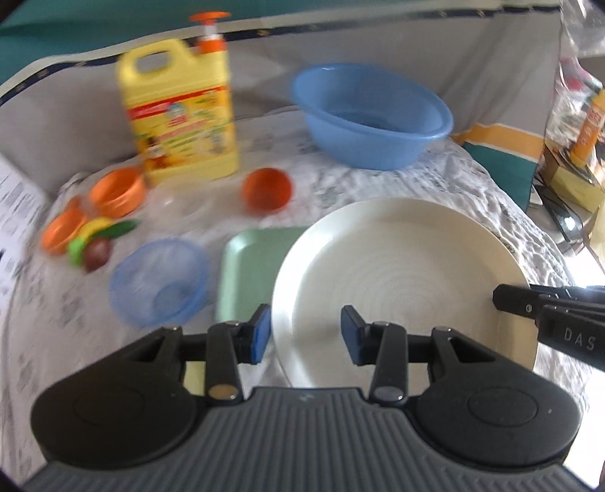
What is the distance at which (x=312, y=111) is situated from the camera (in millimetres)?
360

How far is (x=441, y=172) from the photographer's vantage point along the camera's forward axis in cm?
43.6

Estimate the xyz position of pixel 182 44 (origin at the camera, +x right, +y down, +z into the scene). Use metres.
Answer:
(-0.160, -0.258, 0.273)

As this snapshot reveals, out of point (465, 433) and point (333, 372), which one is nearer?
point (465, 433)

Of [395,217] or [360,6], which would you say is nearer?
[395,217]

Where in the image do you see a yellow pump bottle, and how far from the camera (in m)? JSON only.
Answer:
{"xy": [178, 114], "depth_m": 0.322}

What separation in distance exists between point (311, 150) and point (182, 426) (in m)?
0.46

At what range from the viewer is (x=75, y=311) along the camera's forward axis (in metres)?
0.26

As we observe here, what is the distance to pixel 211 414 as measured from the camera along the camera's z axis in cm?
5.2

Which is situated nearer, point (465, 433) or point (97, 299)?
point (465, 433)

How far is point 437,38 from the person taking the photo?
0.42 meters

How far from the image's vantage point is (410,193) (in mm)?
397

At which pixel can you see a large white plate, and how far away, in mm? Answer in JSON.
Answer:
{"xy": [401, 280], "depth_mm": 185}

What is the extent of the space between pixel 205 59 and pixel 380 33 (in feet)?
1.16

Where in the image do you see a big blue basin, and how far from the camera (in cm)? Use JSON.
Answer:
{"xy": [371, 114], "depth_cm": 53.5}

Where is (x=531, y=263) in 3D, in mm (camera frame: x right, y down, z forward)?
(327, 30, 307)

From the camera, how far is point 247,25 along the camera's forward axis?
38.5cm

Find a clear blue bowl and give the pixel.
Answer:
[159,284]

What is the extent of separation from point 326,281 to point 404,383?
11.9 centimetres

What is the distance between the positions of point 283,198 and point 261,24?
33.8 cm

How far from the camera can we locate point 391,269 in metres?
0.19

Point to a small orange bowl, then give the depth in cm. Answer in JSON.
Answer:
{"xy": [267, 189], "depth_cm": 36.9}

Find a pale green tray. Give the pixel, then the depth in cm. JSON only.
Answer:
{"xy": [250, 273], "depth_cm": 30.6}
